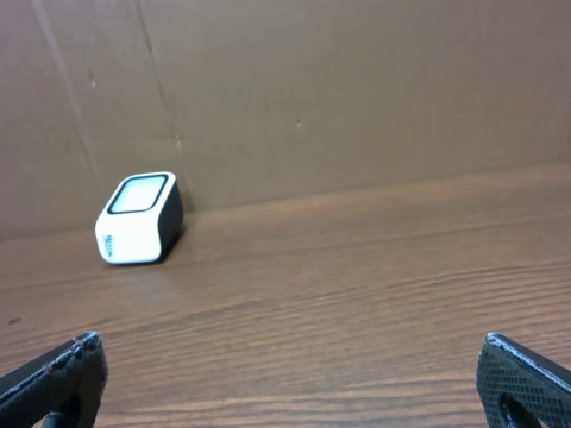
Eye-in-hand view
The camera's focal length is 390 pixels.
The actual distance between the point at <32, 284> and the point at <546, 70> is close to 78 centimeters.
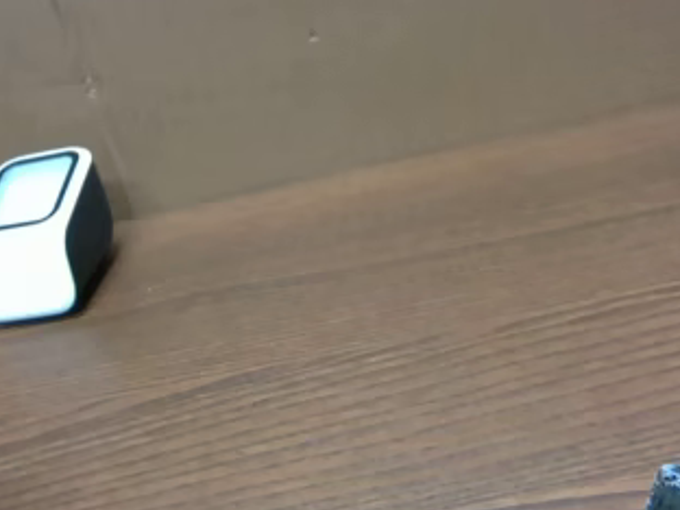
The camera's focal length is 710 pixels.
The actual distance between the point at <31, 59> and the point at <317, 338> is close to 35 centimeters.
